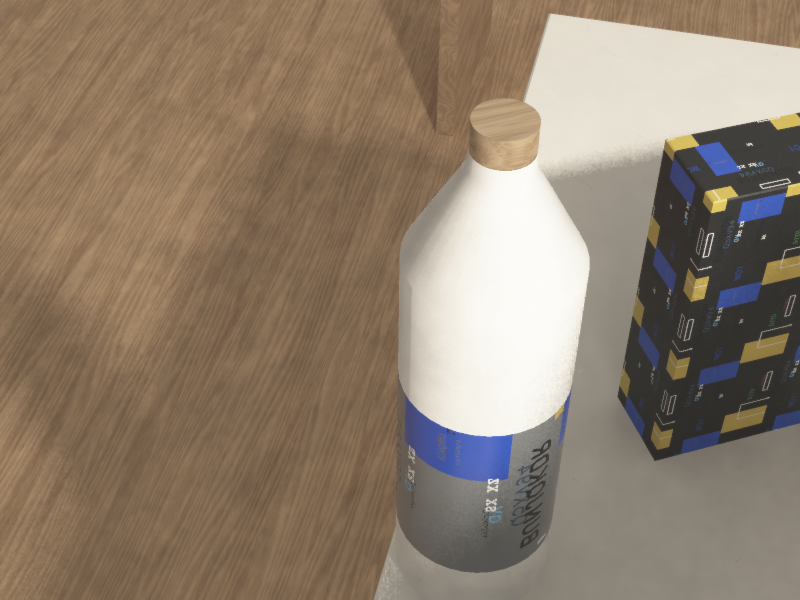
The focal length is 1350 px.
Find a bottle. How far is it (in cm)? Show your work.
Location: (485, 366)
Edge pixels: (398, 347), (576, 350)
Span in pixels = √((576 - 398)² + (350 - 347)²) = 178 px
Physical span ≈ 8.5 cm
Depth = focal length × physical span / span in pixels = 1350 × 8.5 / 178 = 64.5 cm
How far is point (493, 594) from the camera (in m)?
0.748
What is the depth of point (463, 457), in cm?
66.4
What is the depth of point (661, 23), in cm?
286.0
